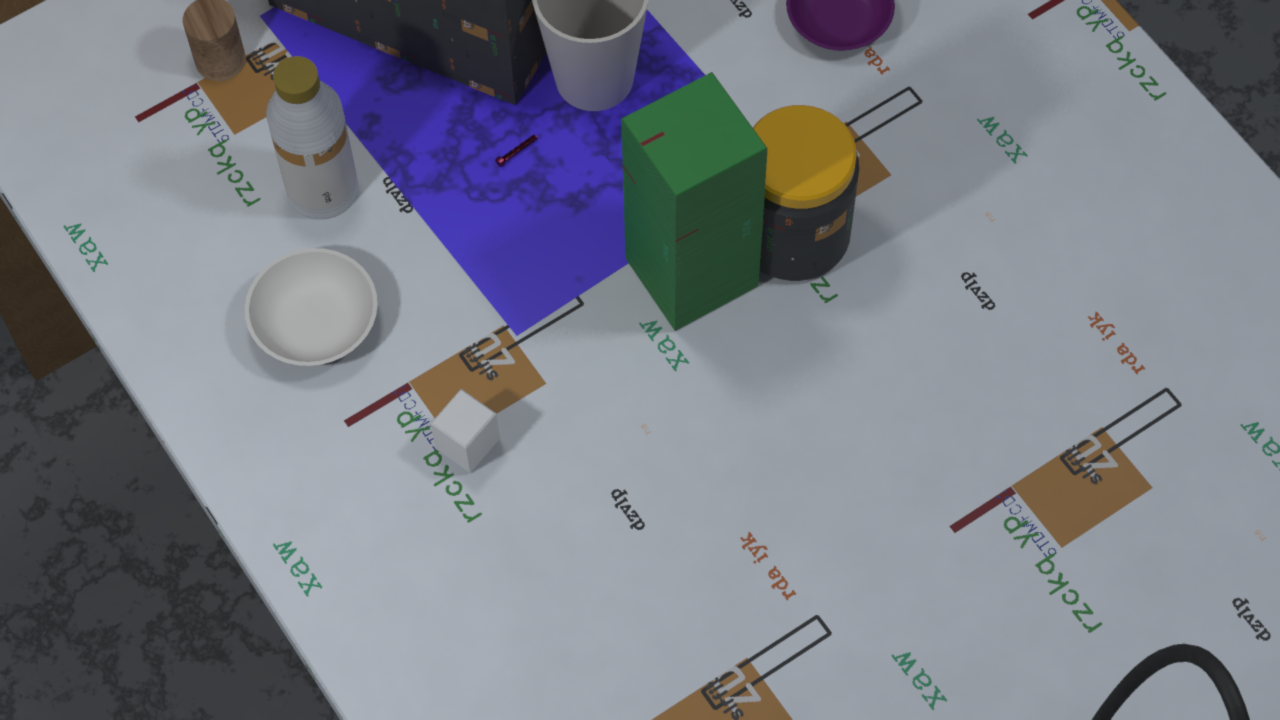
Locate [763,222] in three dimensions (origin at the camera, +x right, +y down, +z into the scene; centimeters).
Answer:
(8.4, -9.4, 174.3)

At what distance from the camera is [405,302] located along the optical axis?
1804 mm

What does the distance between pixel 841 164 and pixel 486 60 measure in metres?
0.29

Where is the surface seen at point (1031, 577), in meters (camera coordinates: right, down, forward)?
(0.262, 0.146, 1.707)

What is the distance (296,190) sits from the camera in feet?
5.92

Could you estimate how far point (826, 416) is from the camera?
176.1cm

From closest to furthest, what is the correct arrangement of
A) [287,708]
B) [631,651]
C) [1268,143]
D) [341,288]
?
1. [631,651]
2. [341,288]
3. [287,708]
4. [1268,143]

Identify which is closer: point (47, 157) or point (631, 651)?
point (631, 651)

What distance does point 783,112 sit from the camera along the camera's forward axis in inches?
68.29

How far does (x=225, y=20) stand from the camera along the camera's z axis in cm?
184.6

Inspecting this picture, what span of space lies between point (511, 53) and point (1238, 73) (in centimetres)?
137.4

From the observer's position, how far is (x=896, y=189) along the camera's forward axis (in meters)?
1.84

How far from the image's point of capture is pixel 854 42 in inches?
74.39

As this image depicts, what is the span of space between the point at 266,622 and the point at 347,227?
0.92m

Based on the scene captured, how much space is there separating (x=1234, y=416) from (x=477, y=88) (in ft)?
1.95

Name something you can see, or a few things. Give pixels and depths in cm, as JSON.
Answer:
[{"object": "jar", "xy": [806, 191], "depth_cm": 170.7}, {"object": "block", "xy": [465, 430], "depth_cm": 171.1}]

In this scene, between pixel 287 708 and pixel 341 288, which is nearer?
pixel 341 288

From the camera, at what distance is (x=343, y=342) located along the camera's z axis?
178.3 centimetres
